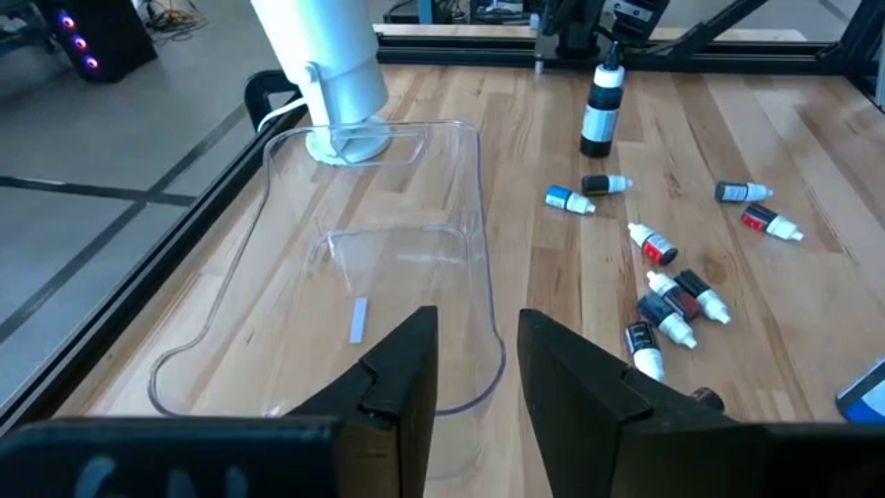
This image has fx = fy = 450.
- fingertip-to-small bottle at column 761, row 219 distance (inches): 15.9
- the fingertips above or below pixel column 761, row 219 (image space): below
